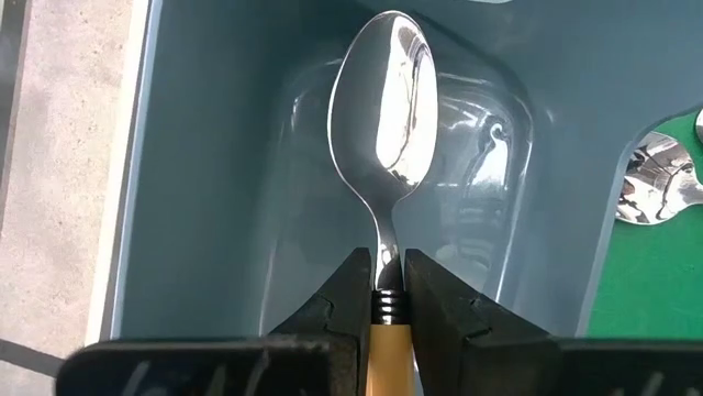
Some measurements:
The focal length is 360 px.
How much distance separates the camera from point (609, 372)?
Close to 3.5 centimetres.
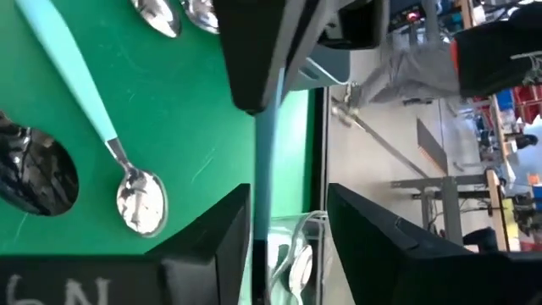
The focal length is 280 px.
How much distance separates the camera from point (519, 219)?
Close to 229.6 centimetres.
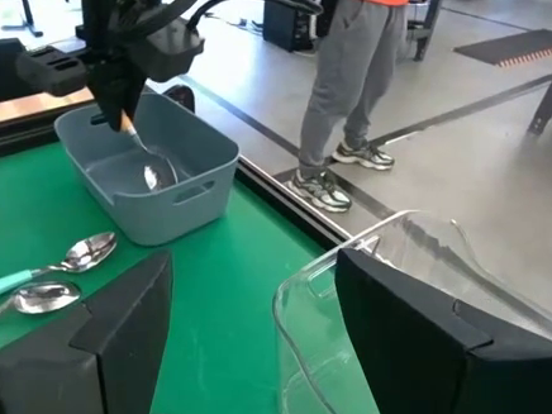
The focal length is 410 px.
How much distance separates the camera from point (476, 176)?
Close to 215.7 centimetres.
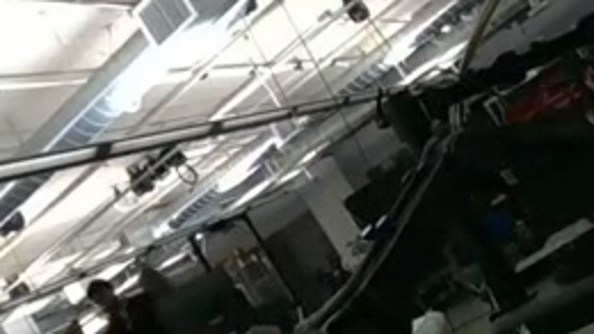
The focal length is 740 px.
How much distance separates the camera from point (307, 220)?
Close to 520.8 centimetres.
